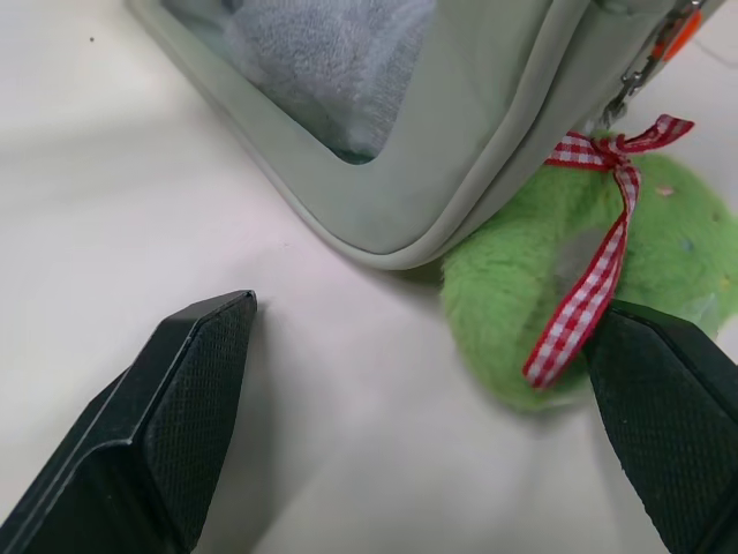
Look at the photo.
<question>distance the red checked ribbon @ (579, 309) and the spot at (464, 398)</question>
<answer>~0.032 metres</answer>
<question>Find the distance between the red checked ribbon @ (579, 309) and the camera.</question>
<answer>~0.087 metres</answer>
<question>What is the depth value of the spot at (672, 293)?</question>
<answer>~0.095 metres</answer>
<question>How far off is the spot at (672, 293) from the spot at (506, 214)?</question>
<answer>~0.039 metres</answer>
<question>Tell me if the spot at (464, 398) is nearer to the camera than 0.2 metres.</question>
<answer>yes</answer>
